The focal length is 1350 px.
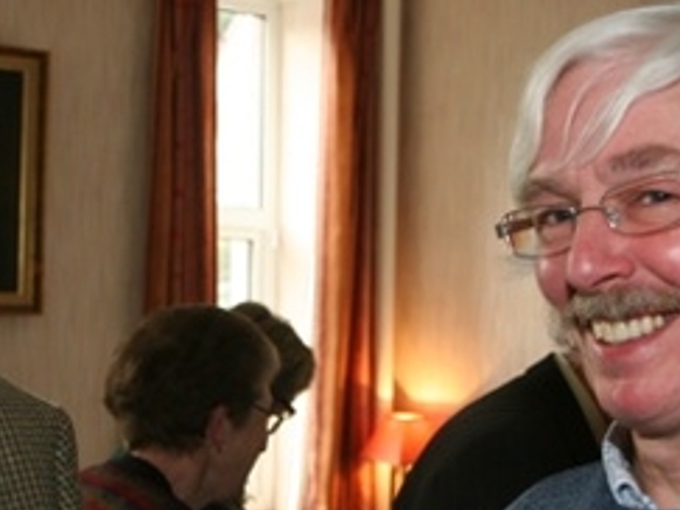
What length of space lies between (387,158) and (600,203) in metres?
5.30

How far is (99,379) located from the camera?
5.80 meters

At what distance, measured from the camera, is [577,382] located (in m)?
1.93

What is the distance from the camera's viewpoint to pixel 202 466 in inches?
105

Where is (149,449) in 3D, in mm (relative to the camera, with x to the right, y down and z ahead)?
(-377, 385, 2646)

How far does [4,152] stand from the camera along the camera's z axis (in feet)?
18.0

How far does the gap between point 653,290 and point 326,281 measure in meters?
5.20

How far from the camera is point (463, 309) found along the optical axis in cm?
640

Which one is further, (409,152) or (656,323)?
(409,152)

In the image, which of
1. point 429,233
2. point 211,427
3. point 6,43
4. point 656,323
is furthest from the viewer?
point 429,233

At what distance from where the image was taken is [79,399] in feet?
18.8

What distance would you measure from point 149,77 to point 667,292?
192 inches

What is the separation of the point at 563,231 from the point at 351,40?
17.1 ft

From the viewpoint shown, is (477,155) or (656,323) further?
(477,155)

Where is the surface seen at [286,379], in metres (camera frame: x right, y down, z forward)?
(-0.13, 0.31, 3.34)

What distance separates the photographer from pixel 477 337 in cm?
632

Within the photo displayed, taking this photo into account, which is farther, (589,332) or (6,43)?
(6,43)

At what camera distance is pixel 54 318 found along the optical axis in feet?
18.6

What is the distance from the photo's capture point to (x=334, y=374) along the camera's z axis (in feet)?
21.0

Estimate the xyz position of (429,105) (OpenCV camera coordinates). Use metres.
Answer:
(0.43, -0.72, 6.60)

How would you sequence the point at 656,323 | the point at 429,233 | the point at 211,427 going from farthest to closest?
1. the point at 429,233
2. the point at 211,427
3. the point at 656,323

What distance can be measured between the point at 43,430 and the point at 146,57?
471 cm

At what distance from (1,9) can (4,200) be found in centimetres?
77
